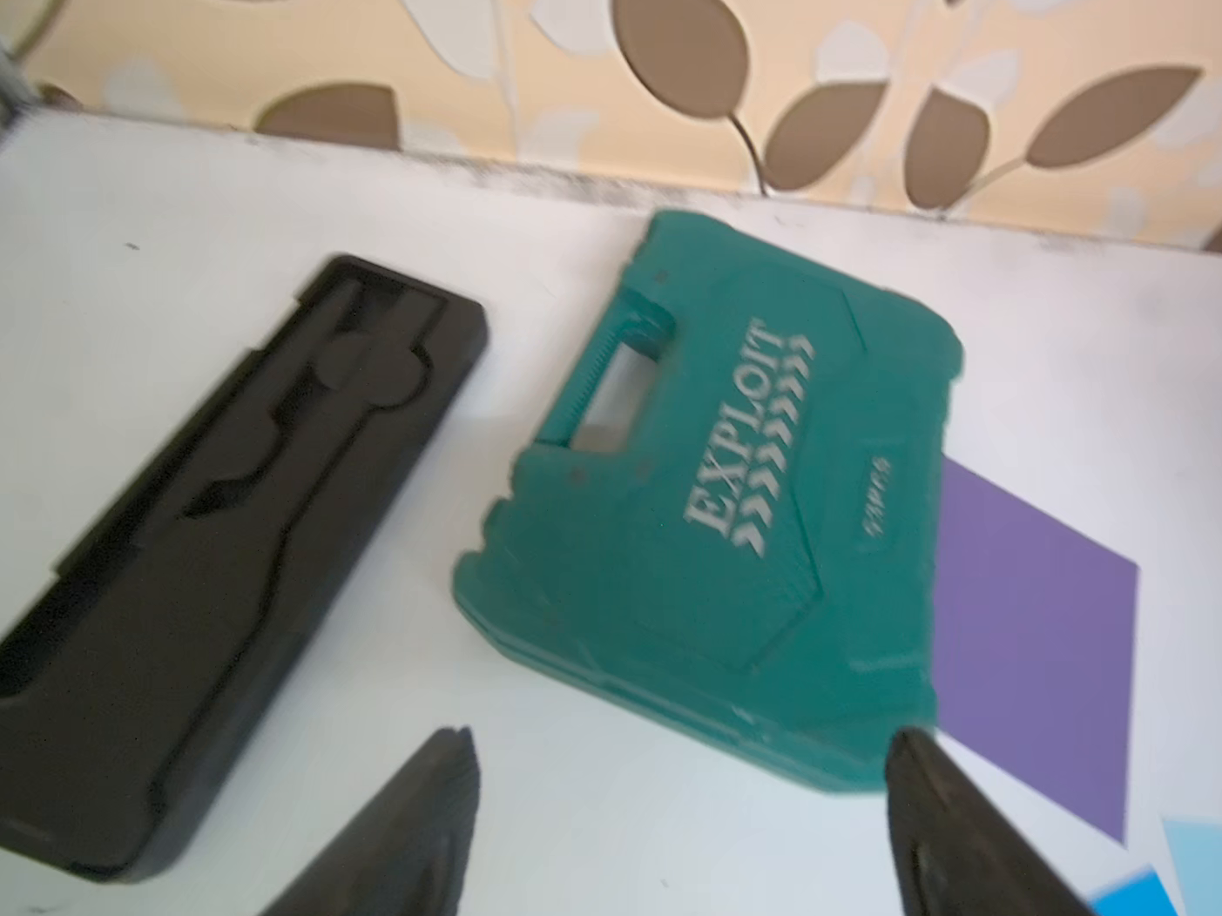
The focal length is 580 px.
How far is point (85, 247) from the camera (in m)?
0.310
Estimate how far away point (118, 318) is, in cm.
29.2
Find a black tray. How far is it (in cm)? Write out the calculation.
Pixel: (192, 561)
Edges: (118, 498), (296, 660)
Apparent span = sqrt((296 - 118)^2 + (660 - 498)^2) = 241 px
True span ≈ 9.2 cm
Depth = focal length * true span / apparent span = 580 * 9.2 / 241 = 22.1 cm
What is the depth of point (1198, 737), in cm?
29.3
